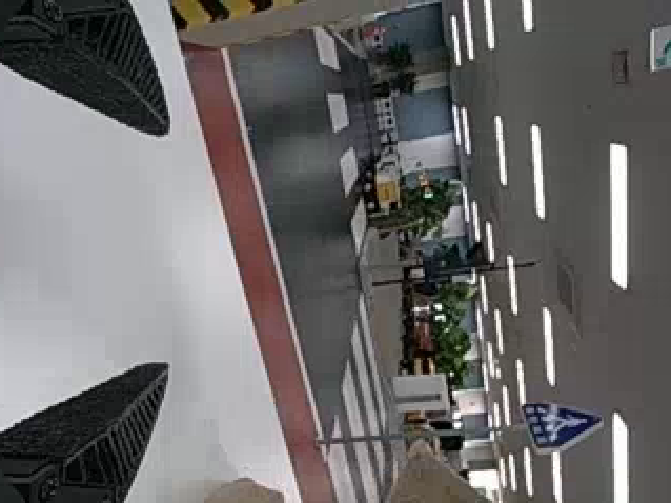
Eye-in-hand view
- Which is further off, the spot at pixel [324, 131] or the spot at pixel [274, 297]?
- the spot at pixel [324, 131]
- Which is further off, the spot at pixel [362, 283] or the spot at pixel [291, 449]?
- the spot at pixel [362, 283]
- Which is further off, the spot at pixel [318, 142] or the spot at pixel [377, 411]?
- the spot at pixel [377, 411]
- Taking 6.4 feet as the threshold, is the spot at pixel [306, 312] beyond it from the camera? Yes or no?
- yes
